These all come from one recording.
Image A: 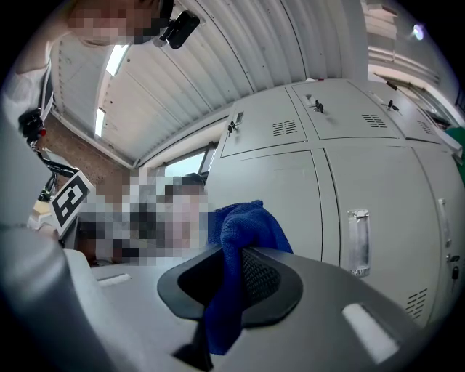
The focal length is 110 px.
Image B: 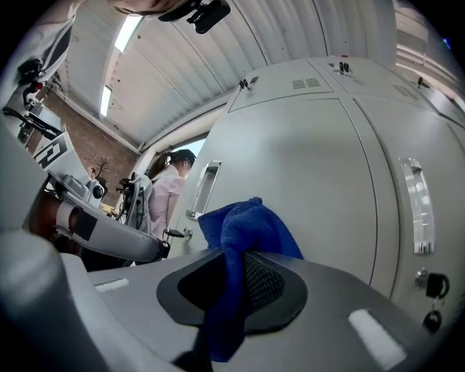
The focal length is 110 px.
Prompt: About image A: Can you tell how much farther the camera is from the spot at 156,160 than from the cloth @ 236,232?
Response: The front-to-back separation from the cloth @ 236,232 back to the spot at 156,160 is 2.499 meters.

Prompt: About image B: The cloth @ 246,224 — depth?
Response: From the lens, the cloth @ 246,224 is about 0.098 meters away.

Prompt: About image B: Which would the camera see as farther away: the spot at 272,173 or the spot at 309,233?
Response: Of the spot at 272,173 and the spot at 309,233, the one with the larger depth is the spot at 272,173.

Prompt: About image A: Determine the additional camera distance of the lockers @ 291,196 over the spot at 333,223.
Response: Compared with the spot at 333,223, the lockers @ 291,196 are farther from the lens by 0.059 meters.

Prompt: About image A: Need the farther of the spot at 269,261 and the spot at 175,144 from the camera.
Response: Comparing how far the spot at 269,261 and the spot at 175,144 are from the camera, the farther is the spot at 175,144.

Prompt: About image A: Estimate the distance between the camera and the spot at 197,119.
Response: The distance from the camera to the spot at 197,119 is 1.731 meters.

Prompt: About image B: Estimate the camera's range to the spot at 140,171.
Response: Relative to the camera, the spot at 140,171 sits at a depth of 2.802 meters.

